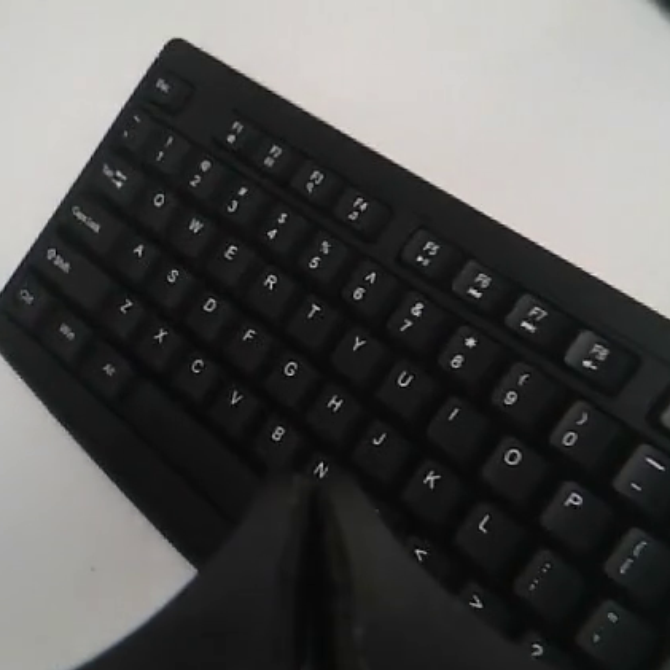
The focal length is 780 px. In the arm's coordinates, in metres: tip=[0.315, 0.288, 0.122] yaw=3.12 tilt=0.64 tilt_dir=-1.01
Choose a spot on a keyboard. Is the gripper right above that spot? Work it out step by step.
Keyboard: pixel (247, 301)
Where the gripper would land: (448, 530)
Error right in the picture ≈ -0.068 m
Error up in the picture ≈ 0.073 m
Picture right, in the arm's axes = (cos(yaw), sin(yaw)) = (cos(3.12), sin(3.12)) = (-1.000, 0.022)
Picture up, in the arm's axes = (-sin(yaw), cos(yaw)) = (-0.022, -1.000)
Move = error right × picture right + error up × picture up = -0.068 × (-1.000, 0.022) + 0.073 × (-0.022, -1.000) = (0.066, -0.074) m
Target = tip + move = (0.315, 0.288) + (0.066, -0.074) = (0.381, 0.214) m
Length of the move = √(0.066² + (-0.074)²) = 0.099 m
Lined up (within 0.02 m)? 0.099 ≥ 0.02, so no
